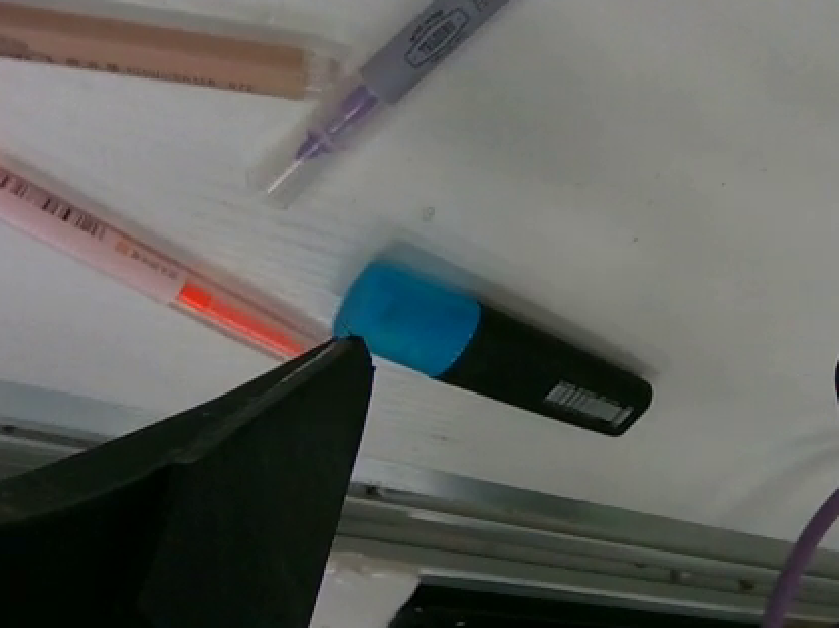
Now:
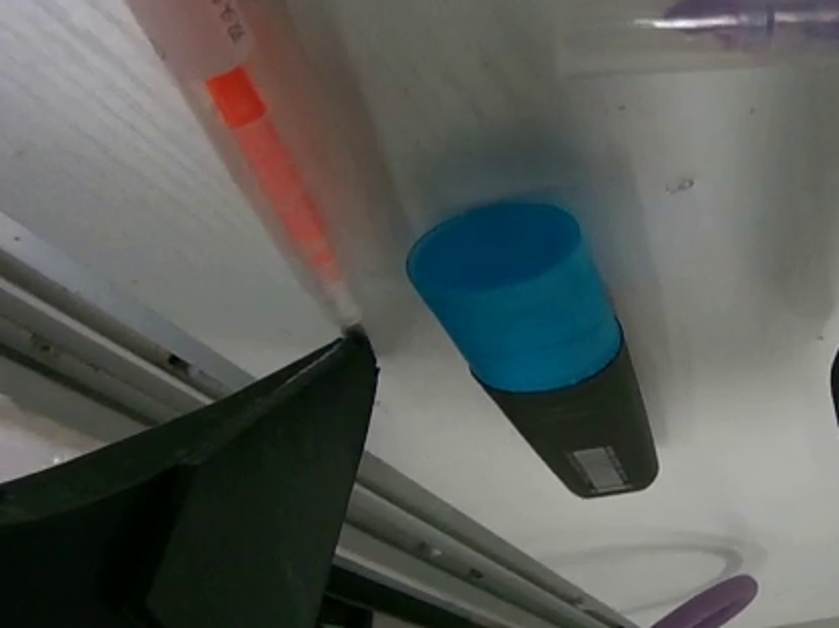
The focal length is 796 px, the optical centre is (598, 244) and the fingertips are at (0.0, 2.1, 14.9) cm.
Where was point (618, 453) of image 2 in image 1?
[580, 384]
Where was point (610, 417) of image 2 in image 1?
[530, 360]
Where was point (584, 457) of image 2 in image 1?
[560, 398]
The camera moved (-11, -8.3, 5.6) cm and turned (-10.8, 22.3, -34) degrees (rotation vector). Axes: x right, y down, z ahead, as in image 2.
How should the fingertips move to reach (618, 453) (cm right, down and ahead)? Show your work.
Same point in image 1: (580, 384)
Lens distortion: small
With the camera's turn undone = (580, 384) rotated by (10.8, -22.3, 34) degrees = (231, 113)
Shift in x = 231 - 618 = -387 px
Pixels from centre = 231 - 598 = -367 px
Depth = (focal length * move right - pixels from centre * move ahead) / shift = (796 * (-11) - (-367) * 5.6) / (-387) = (-8756 - (-2055.2)) / (-387) = -6700.8 / (-387) = 17.3 cm
Right of the camera = (x - centre x) * depth / focal length = (618 - 598) * 17.3 / 796 = 0.4 cm
Down from the camera = (y - centre y) * depth / focal length = (453 - 244) * 17.3 / 796 = 4.5 cm
From the fingertips = (right, down, depth) - fingertips = (0.4, 4.5, 17.3) - (0.0, 2.1, 14.9) = (0.4, 2.4, 2.4) cm
Between the fingers? no
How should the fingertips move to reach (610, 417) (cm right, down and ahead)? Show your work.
Same point in image 1: (530, 360)
Lens distortion: small
With the camera's turn undone = (530, 360) rotated by (10.8, -22.3, 34) degrees = (193, 58)
Shift in x = 193 - 610 = -417 px
Pixels from centre = 193 - 598 = -405 px
Depth = (focal length * move right - pixels from centre * move ahead) / shift = (796 * (-11) - (-405) * 5.6) / (-417) = (-8756 - (-2268)) / (-417) = -6488 / (-417) = 15.6 cm
Right of the camera = (x - centre x) * depth / focal length = (610 - 598) * 15.6 / 796 = 0.2 cm
Down from the camera = (y - centre y) * depth / focal length = (417 - 244) * 15.6 / 796 = 3.4 cm
From the fingertips = (right, down, depth) - fingertips = (0.2, 3.4, 15.6) - (0.0, 2.1, 14.9) = (0.2, 1.3, 0.7) cm
Between the fingers? maybe
